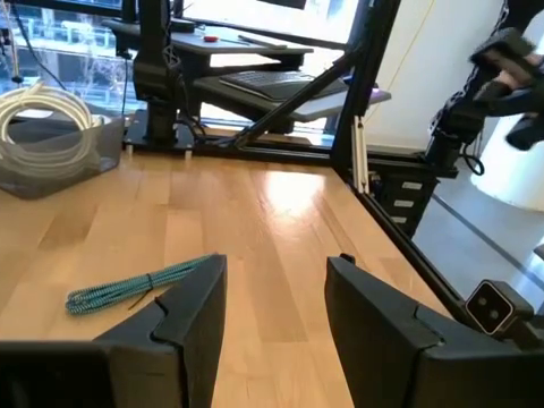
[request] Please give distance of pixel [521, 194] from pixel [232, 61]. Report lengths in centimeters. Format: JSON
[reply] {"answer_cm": 295.2}
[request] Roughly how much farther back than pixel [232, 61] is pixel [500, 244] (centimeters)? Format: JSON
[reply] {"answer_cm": 145.3}
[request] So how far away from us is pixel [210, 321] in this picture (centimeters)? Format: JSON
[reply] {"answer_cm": 7.9}
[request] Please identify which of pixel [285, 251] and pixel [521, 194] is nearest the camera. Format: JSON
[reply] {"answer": "pixel [285, 251]"}
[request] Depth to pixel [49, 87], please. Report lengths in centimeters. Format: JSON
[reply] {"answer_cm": 55.0}
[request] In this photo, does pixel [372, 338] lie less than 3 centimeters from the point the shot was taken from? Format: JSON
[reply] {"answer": false}
